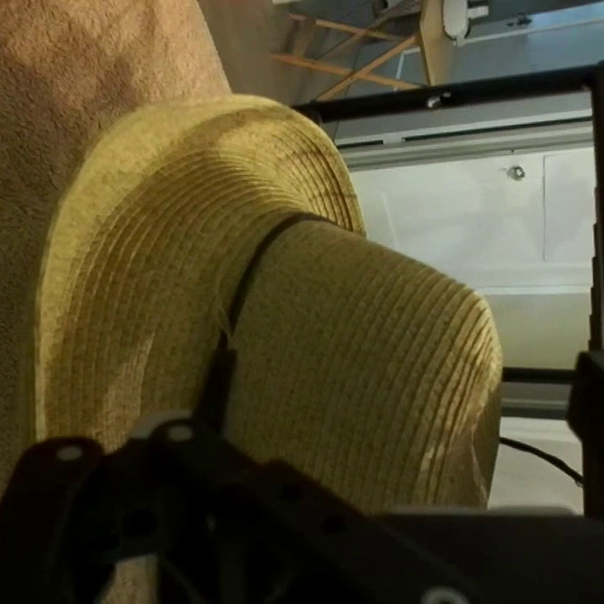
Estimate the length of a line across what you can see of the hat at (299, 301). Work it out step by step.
True size ≈ 16.1 cm
Endpoints: (47, 245), (498, 345)
Size in the image = √((498 − 47)² + (345 − 245)²) = 462 px
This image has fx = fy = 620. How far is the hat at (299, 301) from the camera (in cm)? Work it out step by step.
Distance from the camera = focal length × true size / size in the image = 620 × 16.1 / 462 = 21.6 cm
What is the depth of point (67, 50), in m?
0.383
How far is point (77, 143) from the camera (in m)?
0.389
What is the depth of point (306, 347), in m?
0.221
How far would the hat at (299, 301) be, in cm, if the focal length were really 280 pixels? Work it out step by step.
Distance from the camera = focal length × true size / size in the image = 280 × 16.1 / 462 = 9.8 cm
